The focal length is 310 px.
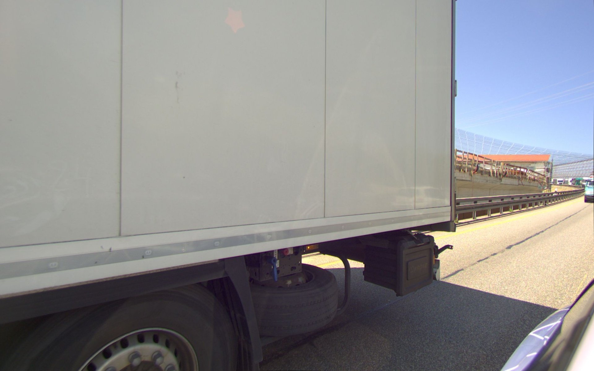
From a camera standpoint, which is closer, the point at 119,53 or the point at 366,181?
the point at 119,53

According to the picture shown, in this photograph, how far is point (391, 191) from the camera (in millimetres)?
2590

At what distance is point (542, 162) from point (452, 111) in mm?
87409

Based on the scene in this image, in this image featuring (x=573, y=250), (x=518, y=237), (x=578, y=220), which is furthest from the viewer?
(x=578, y=220)

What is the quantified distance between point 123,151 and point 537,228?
13066mm

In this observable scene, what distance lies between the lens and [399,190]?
2651 mm

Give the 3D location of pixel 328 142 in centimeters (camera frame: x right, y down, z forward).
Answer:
(21, -22, 181)

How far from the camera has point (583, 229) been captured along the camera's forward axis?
1046cm

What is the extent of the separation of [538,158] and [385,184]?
295 feet

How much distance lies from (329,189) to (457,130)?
2085 mm

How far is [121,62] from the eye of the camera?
1.18 meters

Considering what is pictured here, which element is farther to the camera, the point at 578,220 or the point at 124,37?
the point at 578,220

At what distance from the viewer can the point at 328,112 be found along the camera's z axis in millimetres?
1781

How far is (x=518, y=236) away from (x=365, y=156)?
9122 millimetres

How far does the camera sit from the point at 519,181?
39.7 m

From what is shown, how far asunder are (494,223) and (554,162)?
87.3 m

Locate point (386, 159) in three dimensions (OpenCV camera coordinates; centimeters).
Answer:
(77, -18, 252)

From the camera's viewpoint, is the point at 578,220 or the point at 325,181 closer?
the point at 325,181

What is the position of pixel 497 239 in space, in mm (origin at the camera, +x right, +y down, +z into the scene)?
(5539, 1515, 8344)

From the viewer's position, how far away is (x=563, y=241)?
8.24 metres

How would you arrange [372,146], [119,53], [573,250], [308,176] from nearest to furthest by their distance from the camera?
[119,53]
[308,176]
[372,146]
[573,250]

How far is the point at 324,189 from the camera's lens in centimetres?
207

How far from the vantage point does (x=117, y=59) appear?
1272 mm
